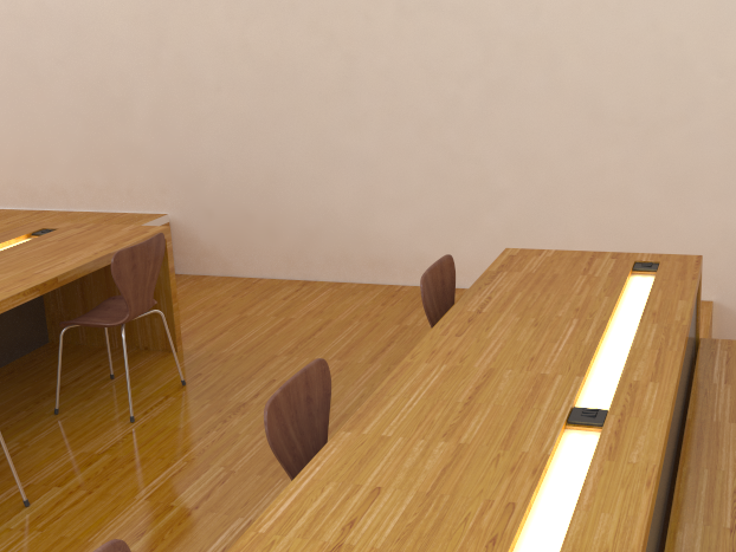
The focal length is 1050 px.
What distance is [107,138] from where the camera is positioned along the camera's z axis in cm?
636

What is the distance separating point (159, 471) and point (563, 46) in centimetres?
296

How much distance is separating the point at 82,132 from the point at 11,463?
130 inches

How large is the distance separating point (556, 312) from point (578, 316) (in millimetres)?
75

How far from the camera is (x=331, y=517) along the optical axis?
83.9 inches

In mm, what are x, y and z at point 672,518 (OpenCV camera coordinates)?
(780, 621, 2668)

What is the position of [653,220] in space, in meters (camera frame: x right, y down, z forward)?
(1.47, -0.29, 5.36)

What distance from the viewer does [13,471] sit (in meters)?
3.51

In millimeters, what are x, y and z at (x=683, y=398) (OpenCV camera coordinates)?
(1001, 391, 3307)

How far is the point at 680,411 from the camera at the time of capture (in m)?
3.21

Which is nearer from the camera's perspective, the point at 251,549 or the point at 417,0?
the point at 251,549

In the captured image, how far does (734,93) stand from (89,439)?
11.1 feet

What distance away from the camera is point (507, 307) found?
342cm

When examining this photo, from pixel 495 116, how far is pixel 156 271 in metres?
2.08

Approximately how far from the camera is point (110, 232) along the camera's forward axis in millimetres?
4839

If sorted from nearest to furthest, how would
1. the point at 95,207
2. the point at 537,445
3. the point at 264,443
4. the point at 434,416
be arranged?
the point at 537,445 → the point at 434,416 → the point at 264,443 → the point at 95,207

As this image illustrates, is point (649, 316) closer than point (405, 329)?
Yes

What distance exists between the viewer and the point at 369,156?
580cm

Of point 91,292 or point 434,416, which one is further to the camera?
point 91,292

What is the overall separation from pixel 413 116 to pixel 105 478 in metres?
2.74

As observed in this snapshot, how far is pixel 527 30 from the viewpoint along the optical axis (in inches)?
210

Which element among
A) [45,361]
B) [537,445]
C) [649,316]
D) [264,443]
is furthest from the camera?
[45,361]

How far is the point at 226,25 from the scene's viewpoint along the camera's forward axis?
589cm
